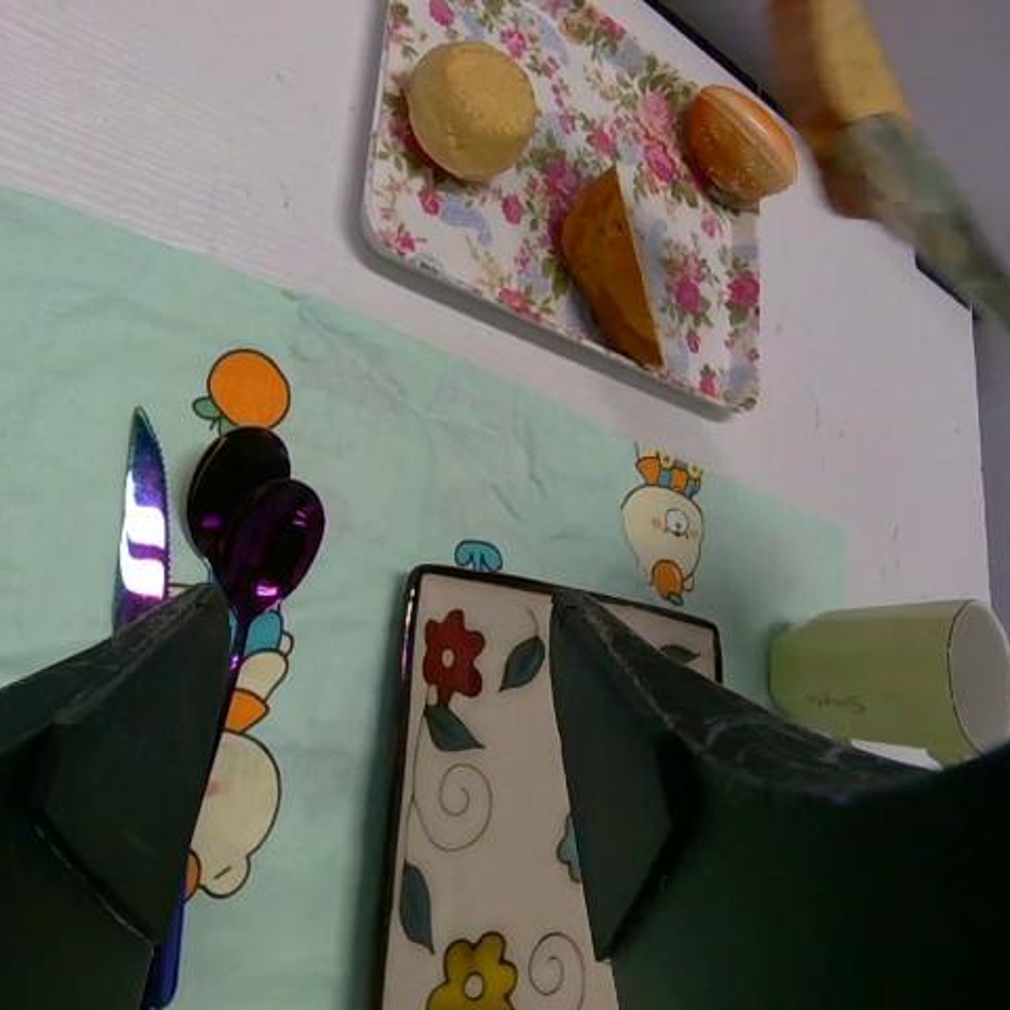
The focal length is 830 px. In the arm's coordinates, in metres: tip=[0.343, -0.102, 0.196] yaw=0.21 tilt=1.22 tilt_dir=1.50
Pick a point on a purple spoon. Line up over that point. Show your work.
Purple spoon: at (259, 543)
Where the gripper would land: (98, 655)
Offset right in the image ≈ 0.049 m
Offset up in the image ≈ 0.042 m
Image right, in the arm's axes = (cos(yaw), sin(yaw)) = (cos(0.21), sin(0.21)) = (0.978, 0.208)
Image up, in the arm's axes = (-sin(yaw), cos(yaw)) = (-0.208, 0.978)
Move = offset right * image right + offset up * image up = 0.049 * (0.978, 0.208) + 0.042 * (-0.208, 0.978) = (0.039, 0.051) m
Target = tip + move = (0.343, -0.102) + (0.039, 0.051) = (0.382, -0.051) m
Length of the move = sqrt(0.039^2 + 0.051^2) = 0.064 m
Lined up before moving (within 0.02 m)? 0.064 >= 0.02, so no
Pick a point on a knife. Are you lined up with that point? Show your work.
Knife: at (142, 529)
Where the gripper would land: (98, 655)
Offset right in the image ≈ 0.011 m
Offset up in the image ≈ 0.046 m
Image right, in the arm's axes = (cos(yaw), sin(yaw)) = (cos(0.21), sin(0.21)) = (0.978, 0.208)
Image up, in the arm's axes = (-sin(yaw), cos(yaw)) = (-0.208, 0.978)
Move = offset right * image right + offset up * image up = 0.011 * (0.978, 0.208) + 0.046 * (-0.208, 0.978) = (0.001, 0.047) m
Target = tip + move = (0.343, -0.102) + (0.001, 0.047) = (0.344, -0.055) m
Length of the move = sqrt(0.001^2 + 0.047^2) = 0.047 m
Lined up (within 0.02 m)? 0.047 >= 0.02, so no
